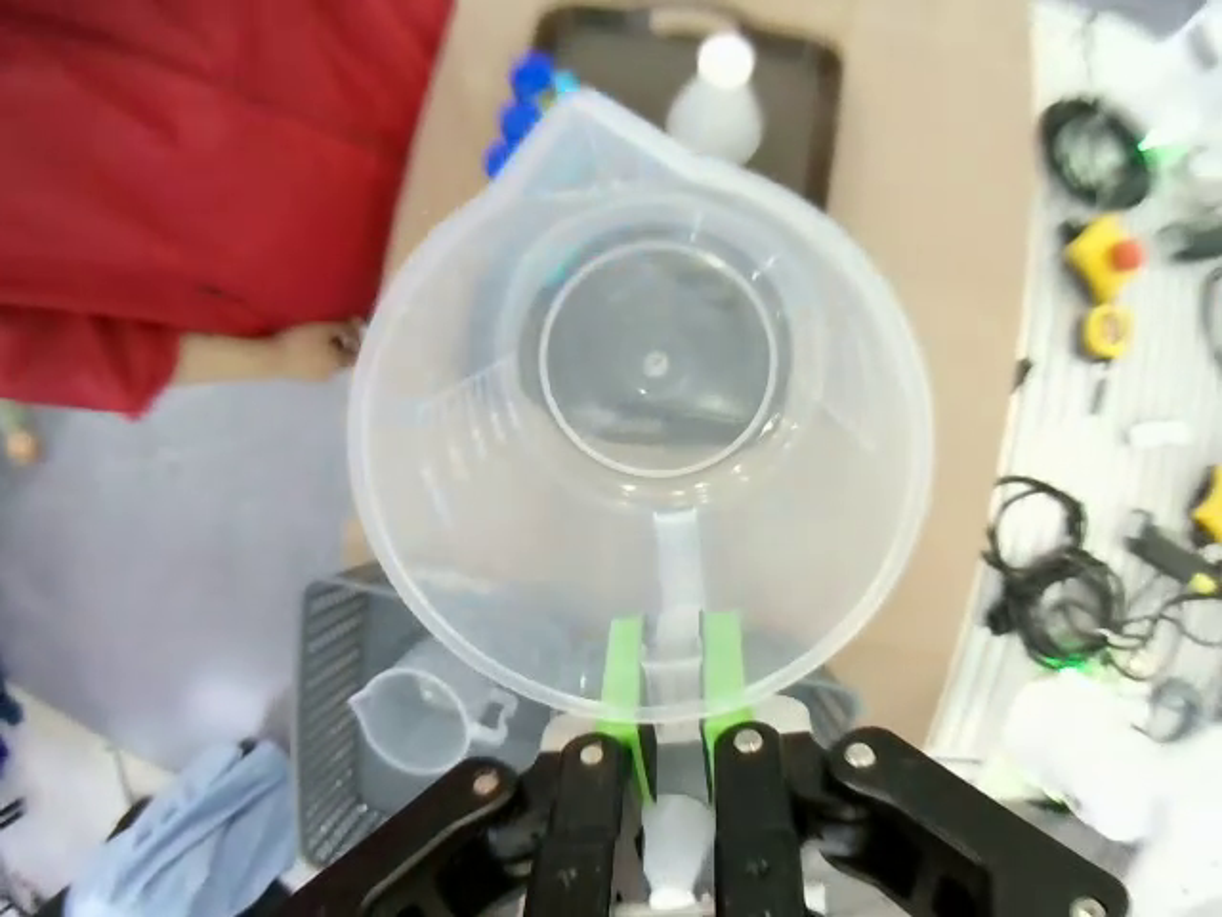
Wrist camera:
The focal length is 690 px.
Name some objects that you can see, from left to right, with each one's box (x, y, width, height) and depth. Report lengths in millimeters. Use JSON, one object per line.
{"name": "red cloth", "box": [0, 0, 451, 413], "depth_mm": 392}
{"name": "light blue cloth", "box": [65, 743, 231, 174], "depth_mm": 1171}
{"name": "gray plastic basket", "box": [292, 564, 567, 303], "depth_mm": 611}
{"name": "blue plastic object", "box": [500, 101, 42, 42], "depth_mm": 474}
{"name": "blue plastic object", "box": [510, 52, 46, 51], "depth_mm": 467}
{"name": "dark rectangular tray", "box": [535, 4, 307, 204], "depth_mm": 568}
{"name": "white plastic bottle", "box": [666, 32, 98, 132], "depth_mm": 480}
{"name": "black cable", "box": [983, 476, 142, 193], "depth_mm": 701}
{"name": "black cable", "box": [1039, 97, 114, 113], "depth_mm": 650}
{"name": "black cable", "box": [1100, 613, 84, 69], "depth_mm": 665}

